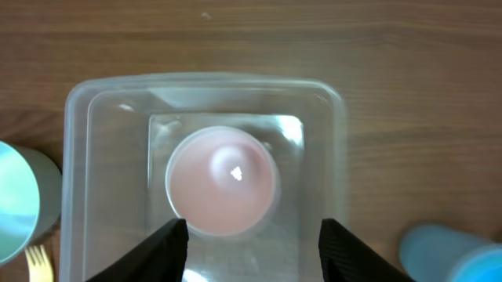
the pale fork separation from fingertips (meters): 0.30
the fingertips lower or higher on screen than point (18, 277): higher
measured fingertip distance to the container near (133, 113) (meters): 0.18
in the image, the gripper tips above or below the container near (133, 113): below
